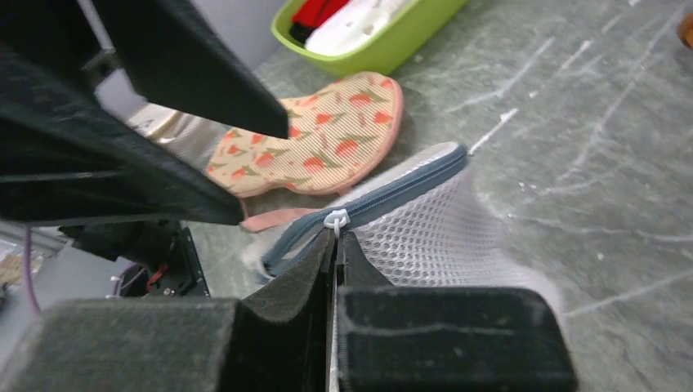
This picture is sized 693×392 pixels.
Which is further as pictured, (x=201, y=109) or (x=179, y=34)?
(x=201, y=109)

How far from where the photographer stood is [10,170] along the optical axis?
0.351 ft

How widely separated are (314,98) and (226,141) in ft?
0.537

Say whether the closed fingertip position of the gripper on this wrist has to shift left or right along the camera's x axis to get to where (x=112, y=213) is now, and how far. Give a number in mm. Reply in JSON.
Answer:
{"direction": "left", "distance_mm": 80}

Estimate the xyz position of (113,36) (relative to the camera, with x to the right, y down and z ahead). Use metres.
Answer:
(-0.094, -0.062, 0.138)

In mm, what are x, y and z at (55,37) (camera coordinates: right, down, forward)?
(-106, -56, 125)

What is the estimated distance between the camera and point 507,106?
0.403m

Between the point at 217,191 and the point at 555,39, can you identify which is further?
the point at 555,39

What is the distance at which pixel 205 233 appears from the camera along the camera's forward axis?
0.537m

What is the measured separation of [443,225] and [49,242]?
835mm

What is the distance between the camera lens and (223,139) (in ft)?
1.849

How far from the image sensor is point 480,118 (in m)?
0.411

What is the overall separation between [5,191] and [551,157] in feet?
1.283

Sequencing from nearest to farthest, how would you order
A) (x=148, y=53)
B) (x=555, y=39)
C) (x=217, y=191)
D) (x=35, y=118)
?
(x=35, y=118) < (x=217, y=191) < (x=148, y=53) < (x=555, y=39)

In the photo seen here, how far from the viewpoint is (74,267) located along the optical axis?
2.163ft

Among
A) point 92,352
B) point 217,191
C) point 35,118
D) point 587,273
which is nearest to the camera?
point 92,352

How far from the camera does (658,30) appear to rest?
36.5 cm

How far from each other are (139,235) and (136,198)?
1.429ft

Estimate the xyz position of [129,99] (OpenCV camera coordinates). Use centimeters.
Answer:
(-41.8, -17.8, 65.8)

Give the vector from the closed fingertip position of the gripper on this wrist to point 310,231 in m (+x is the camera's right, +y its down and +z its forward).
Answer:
(-0.012, -0.003, 0.000)

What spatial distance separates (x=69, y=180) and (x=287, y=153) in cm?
34.4

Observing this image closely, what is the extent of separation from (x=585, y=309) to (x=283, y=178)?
34.5 centimetres

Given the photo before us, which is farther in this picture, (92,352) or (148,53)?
(148,53)

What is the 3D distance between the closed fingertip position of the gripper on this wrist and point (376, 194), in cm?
2.4

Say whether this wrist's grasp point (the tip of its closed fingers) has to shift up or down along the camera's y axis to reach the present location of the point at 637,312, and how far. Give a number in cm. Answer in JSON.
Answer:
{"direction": "down", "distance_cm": 6.9}

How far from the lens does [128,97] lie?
65.7 centimetres

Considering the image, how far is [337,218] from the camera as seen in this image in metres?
0.143
